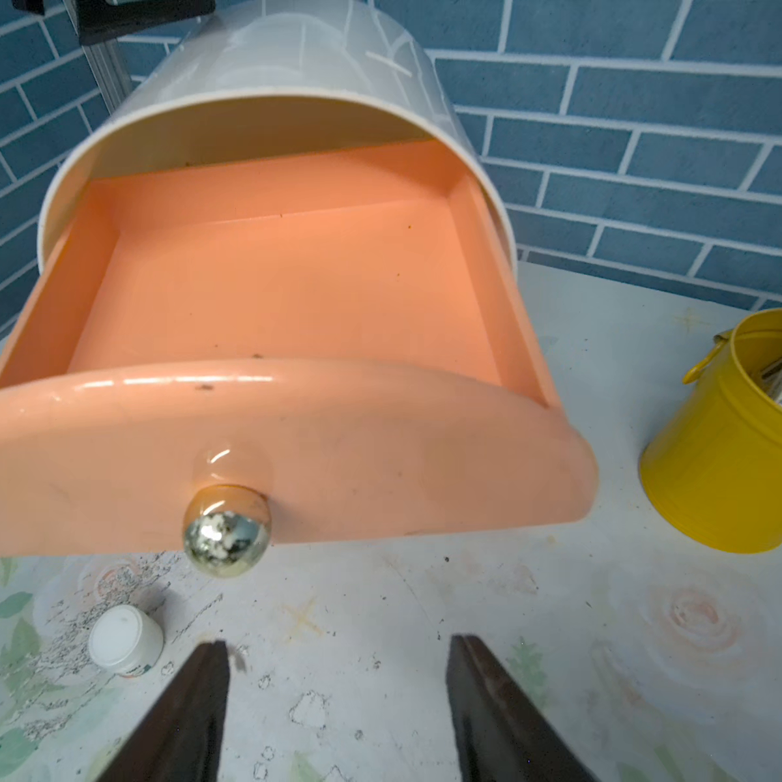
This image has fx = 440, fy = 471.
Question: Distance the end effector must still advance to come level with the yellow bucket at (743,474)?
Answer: 0.147 m

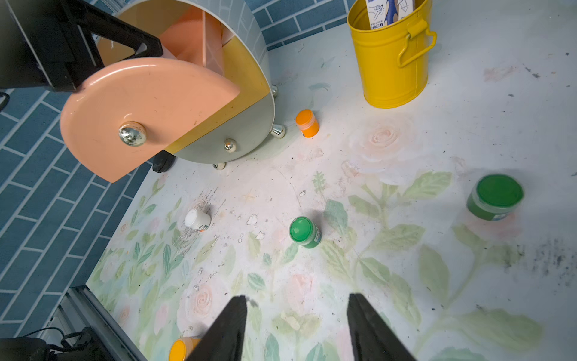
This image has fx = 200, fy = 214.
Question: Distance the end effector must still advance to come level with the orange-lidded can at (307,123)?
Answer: 0.292 m

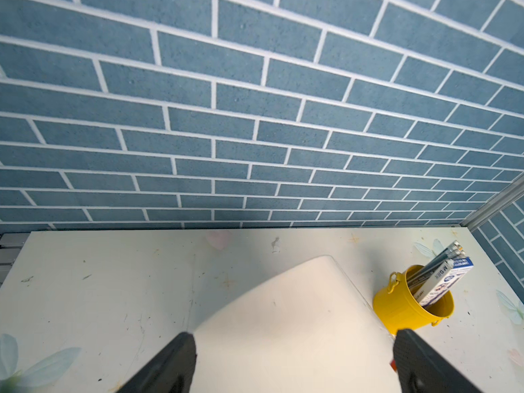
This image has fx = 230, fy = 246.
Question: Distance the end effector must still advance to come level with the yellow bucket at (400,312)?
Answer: 0.229 m

